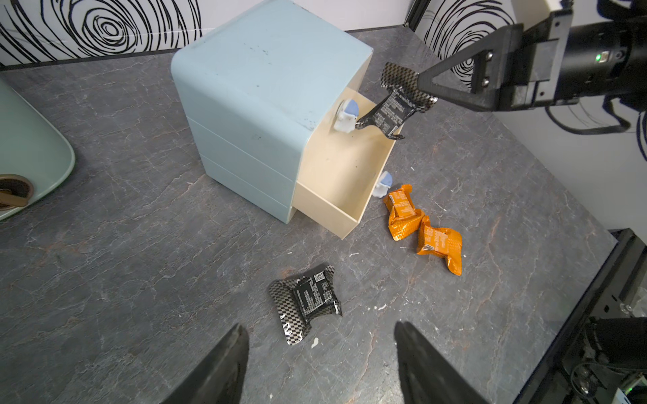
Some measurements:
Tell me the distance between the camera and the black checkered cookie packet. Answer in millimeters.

265 millimeters

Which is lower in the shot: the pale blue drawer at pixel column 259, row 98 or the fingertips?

The fingertips

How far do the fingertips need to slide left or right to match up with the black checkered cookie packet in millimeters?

Right 85 millimeters

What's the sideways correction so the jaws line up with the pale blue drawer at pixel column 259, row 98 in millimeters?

Left 50 millimeters

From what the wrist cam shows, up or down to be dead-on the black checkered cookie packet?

Up

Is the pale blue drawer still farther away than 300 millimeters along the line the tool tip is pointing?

No

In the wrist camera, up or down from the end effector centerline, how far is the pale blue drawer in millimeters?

Up 77 millimeters

